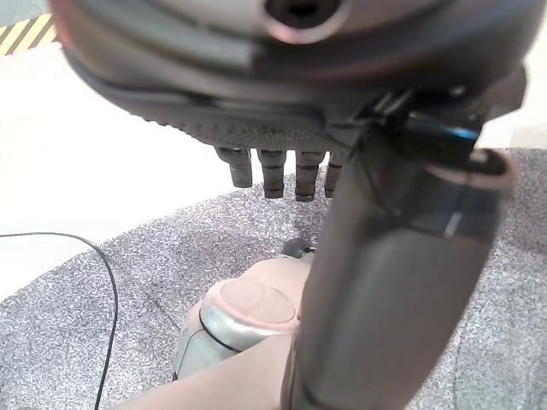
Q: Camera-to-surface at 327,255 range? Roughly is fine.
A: 6 centimeters
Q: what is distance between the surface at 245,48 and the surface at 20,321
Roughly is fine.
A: 74 centimeters
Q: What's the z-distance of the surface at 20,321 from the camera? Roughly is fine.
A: 51 centimeters
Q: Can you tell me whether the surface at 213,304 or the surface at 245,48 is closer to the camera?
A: the surface at 245,48
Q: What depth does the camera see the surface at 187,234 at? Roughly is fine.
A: 51 centimeters
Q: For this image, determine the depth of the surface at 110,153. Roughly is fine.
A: 53 centimeters
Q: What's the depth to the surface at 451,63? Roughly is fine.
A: 4 centimeters
